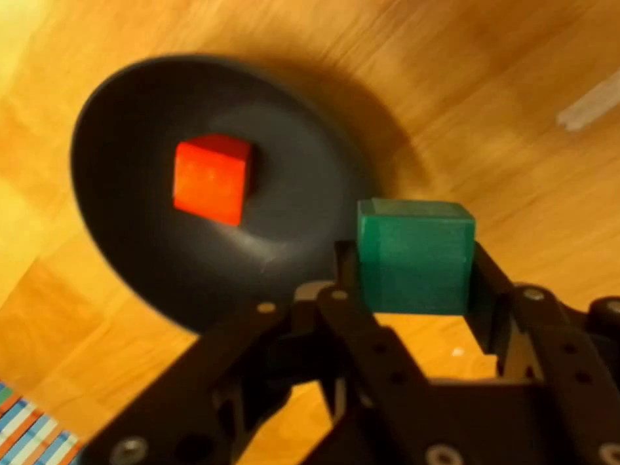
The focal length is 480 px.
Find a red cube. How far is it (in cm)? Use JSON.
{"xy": [209, 183], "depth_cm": 29.0}
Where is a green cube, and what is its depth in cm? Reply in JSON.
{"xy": [417, 248], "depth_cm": 15.1}
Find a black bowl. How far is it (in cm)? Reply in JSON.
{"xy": [288, 187], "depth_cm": 30.6}
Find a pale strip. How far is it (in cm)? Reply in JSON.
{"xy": [607, 91], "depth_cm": 22.8}
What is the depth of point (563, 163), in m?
0.251
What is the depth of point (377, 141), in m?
0.274
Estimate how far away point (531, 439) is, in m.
0.082
